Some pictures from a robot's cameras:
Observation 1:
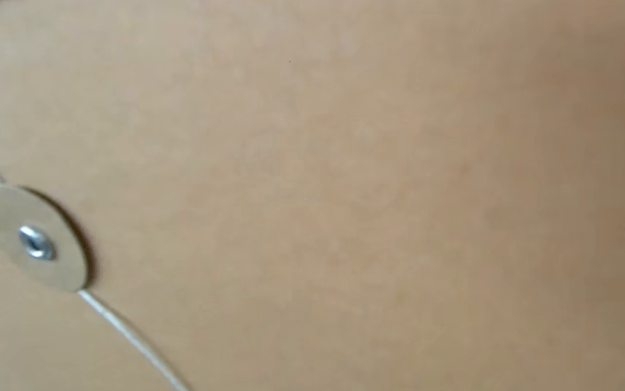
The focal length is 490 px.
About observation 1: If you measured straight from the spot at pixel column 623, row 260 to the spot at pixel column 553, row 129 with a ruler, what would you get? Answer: around 1.8 centimeters
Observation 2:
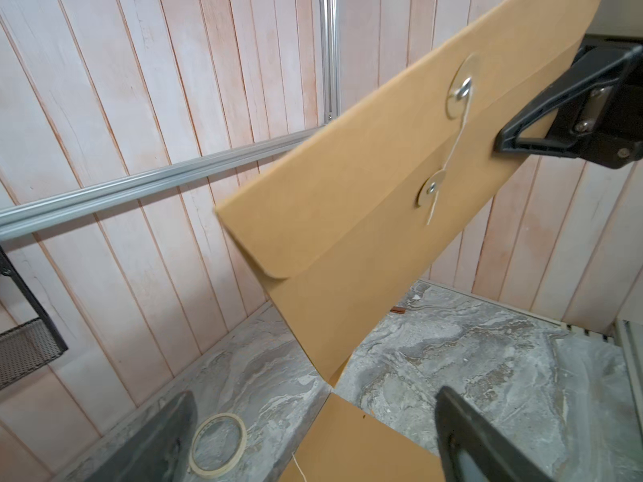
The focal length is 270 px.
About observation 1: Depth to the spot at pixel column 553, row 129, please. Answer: around 5.5 centimeters
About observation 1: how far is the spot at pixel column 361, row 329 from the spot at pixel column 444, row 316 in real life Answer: around 1.6 centimeters
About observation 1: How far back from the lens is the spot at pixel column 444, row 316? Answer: around 7.4 centimeters
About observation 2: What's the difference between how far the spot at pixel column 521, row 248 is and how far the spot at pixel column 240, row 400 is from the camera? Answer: around 16.9 centimeters
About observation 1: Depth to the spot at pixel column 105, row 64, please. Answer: around 9.1 centimeters
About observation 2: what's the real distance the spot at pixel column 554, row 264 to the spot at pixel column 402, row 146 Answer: around 73.8 centimeters
